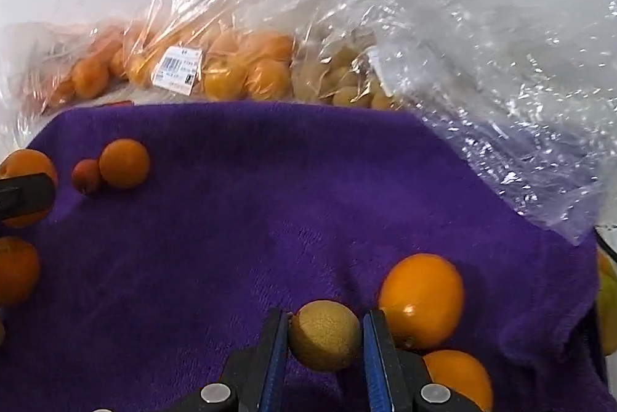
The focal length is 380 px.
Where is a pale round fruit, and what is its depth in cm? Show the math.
Pixel: (326, 332)
Endpoints: (325, 300), (325, 372)
Apparent size = 372 − 300 = 72 px
Real size ≈ 2.3 cm
Depth = focal length × real size ÷ apparent size = 380 × 2.3 ÷ 72 = 12.1 cm
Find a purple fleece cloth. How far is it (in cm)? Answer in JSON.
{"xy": [261, 207], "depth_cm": 19.3}
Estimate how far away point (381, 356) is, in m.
0.094
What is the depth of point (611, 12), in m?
0.115
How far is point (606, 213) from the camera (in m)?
0.182
